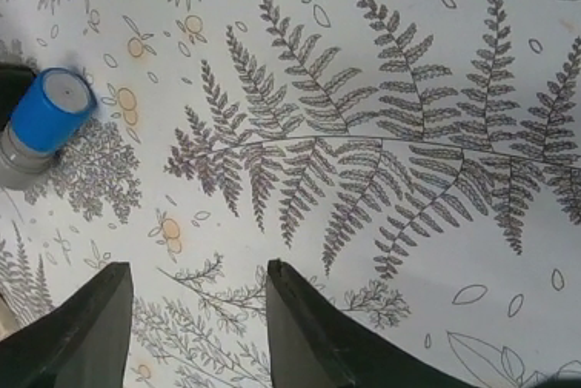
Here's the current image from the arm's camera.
Question: What's the grasp width for the blue cap?
Answer: It's about 0.027 meters across.

Question: How long is the blue cap from one end to the other?
Answer: Around 0.041 meters, longest side.

